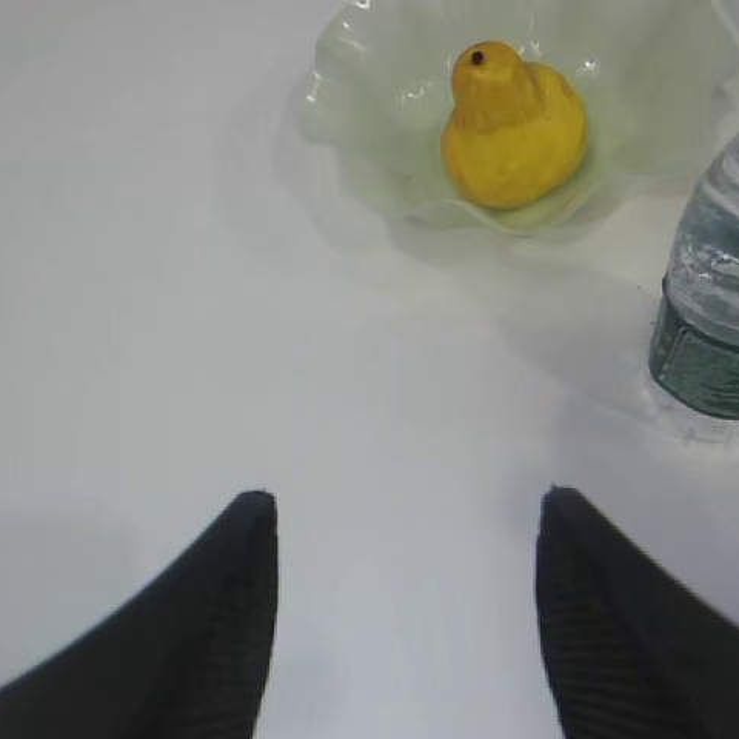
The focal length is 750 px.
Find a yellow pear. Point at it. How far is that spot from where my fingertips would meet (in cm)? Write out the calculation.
Where the fingertips would meet: pixel (405, 544), depth ~ 12.0 cm
Yellow pear: pixel (513, 127), depth ~ 36.0 cm
Ahead = object depth - fingertip depth = 36.0 - 12.0 = 24.0 cm
Right of the fingertips ~ 5.6 cm
Down from the fingertips ~ -13.5 cm
Straight-line distance = sqrt(ahead**2 + right**2 + down**2) = sqrt(24.0**2 + 5.6**2 + (-13.5)**2) = 28.1 cm
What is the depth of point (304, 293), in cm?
40.3
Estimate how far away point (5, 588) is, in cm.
34.4
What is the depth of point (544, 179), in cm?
37.7
